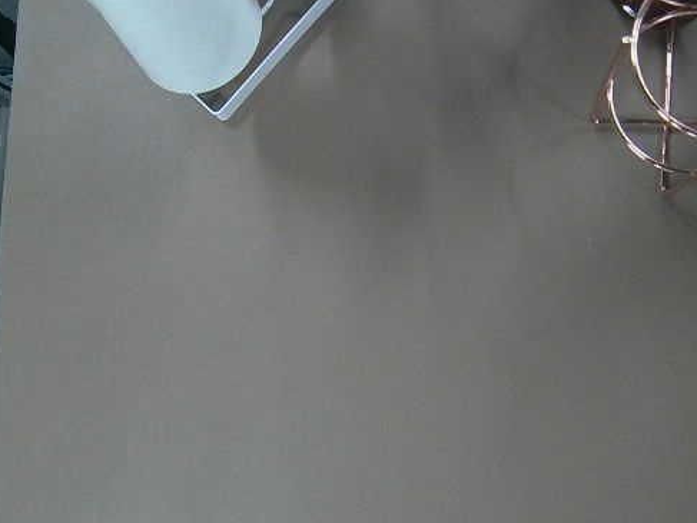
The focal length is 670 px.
Question: Quick one: depth of the spot at (100, 310) (mm)?
Answer: 463

Question: Estimate how far the spot at (676, 305) lies from the spot at (156, 284) in the physical scene. [mm]
Answer: 330

Question: What depth does the camera see the spot at (252, 102) at (mm)?
Answer: 456

Question: Could you tell me how far apart the spot at (110, 6) and the spot at (252, 102) really are (mm)?
Answer: 154

Question: what is distance between the spot at (302, 483) and the spot at (100, 310)
[mm]
Answer: 184

Question: Camera distance of the spot at (477, 179) (mm)?
Answer: 421

Question: Which is closer: the spot at (676, 305), the spot at (110, 6)?
Answer: spot at (110, 6)

